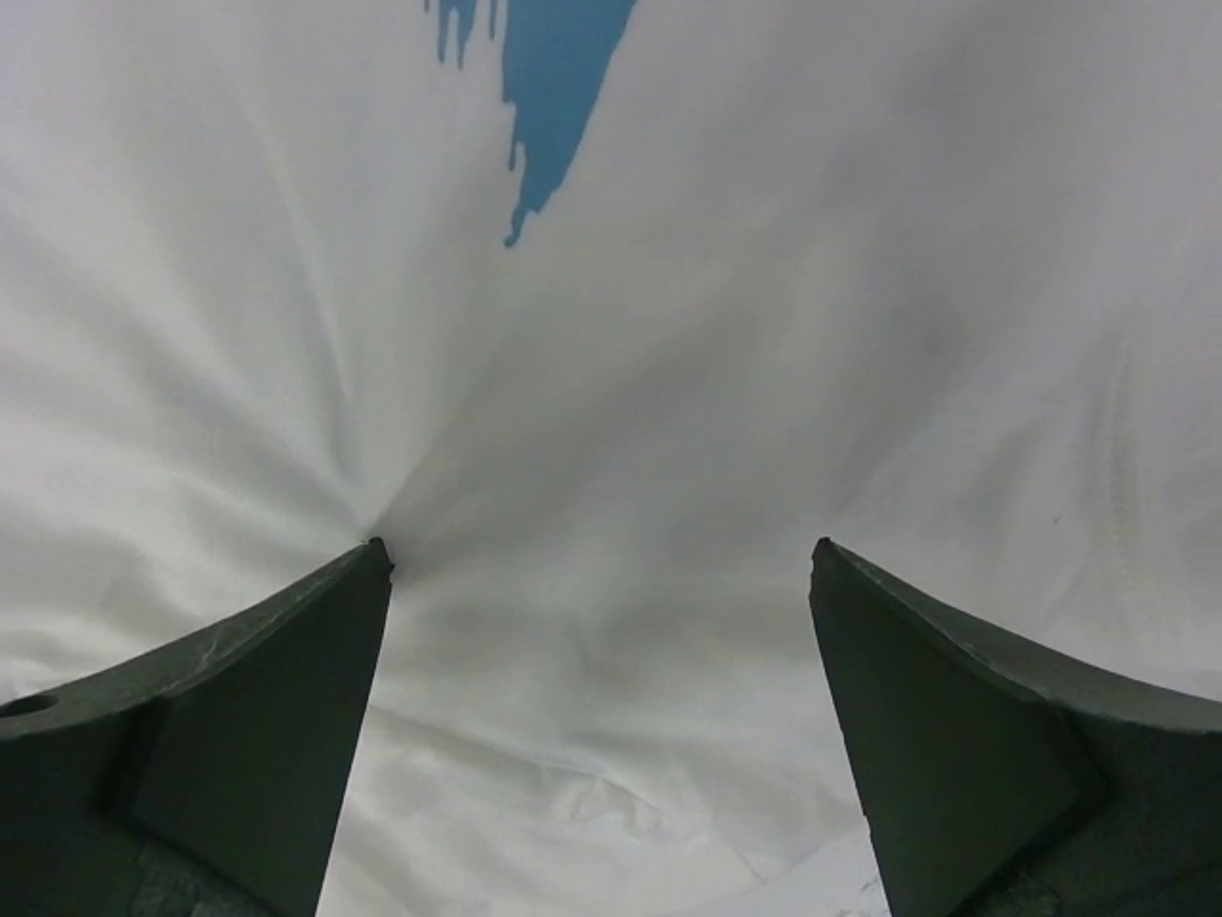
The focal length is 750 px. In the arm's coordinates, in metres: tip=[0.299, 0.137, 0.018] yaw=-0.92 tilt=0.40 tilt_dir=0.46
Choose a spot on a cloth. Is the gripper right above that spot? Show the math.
Cloth: pixel (600, 304)
Where the gripper would land: (595, 548)
Error right in the image: about 0.001 m
Error up in the image: about 0.051 m
Image right, in the arm's axes = (cos(yaw), sin(yaw)) = (cos(-0.92), sin(-0.92)) = (0.606, -0.796)
Image up, in the arm's axes = (-sin(yaw), cos(yaw)) = (0.796, 0.606)
Move = error right * image right + error up * image up = 0.001 * (0.606, -0.796) + 0.051 * (0.796, 0.606) = (0.041, 0.030) m
Goal = tip + move = (0.299, 0.137) + (0.041, 0.030) = (0.340, 0.167) m
Length of the move = sqrt(0.041^2 + 0.030^2) = 0.051 m
Lined up (within 0.02 m)? 0.051 >= 0.02, so no
